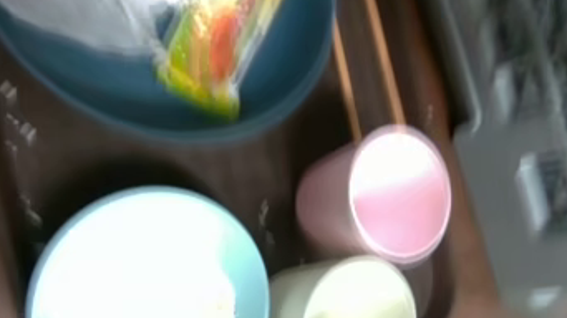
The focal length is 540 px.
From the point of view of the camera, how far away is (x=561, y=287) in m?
0.401

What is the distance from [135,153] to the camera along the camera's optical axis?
0.327 meters

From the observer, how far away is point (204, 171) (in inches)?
13.60

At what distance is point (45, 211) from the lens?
0.299 meters

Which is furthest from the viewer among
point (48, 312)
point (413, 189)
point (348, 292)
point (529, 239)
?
point (529, 239)

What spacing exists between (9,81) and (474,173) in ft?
1.109

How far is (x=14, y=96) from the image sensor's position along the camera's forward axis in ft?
0.990

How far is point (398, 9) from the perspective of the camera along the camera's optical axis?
438 mm

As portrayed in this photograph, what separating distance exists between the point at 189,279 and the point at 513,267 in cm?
27.6

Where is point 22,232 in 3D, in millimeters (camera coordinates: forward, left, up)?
(292, 135, -39)

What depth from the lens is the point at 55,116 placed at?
0.310 m

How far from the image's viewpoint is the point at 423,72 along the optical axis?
44.4 cm

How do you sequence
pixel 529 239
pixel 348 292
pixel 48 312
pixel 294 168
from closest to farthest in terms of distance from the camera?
pixel 48 312 < pixel 348 292 < pixel 294 168 < pixel 529 239

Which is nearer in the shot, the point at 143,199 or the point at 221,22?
the point at 143,199

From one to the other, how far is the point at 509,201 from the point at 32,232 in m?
0.339

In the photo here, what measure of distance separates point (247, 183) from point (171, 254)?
0.072 metres

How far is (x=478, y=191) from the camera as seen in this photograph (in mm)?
443

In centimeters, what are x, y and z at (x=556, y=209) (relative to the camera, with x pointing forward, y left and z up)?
(39.5, -21.1, -3.9)

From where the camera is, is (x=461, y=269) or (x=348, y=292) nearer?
(x=348, y=292)

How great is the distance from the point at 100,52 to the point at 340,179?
0.154 metres

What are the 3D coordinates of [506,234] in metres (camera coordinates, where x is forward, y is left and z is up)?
(0.430, -0.186, -0.063)

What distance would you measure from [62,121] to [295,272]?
0.157m

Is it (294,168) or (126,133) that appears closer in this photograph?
(126,133)
